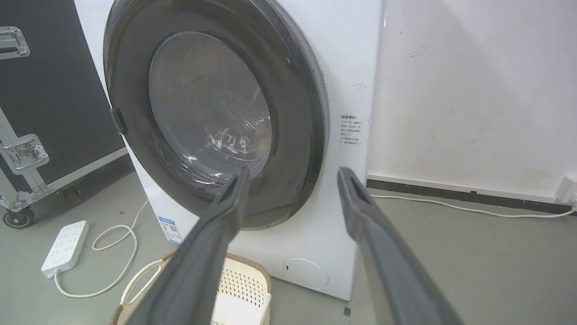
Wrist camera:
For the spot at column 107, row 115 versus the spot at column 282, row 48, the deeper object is the spot at column 107, row 115.
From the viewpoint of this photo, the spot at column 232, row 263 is 53.4 centimeters away.
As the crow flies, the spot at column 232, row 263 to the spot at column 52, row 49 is 109.6 centimeters.
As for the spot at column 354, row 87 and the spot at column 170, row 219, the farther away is the spot at column 170, row 219.
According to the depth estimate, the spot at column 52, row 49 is 82.4 centimeters from the camera.
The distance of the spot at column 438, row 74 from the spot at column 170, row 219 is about 96.3 centimeters.
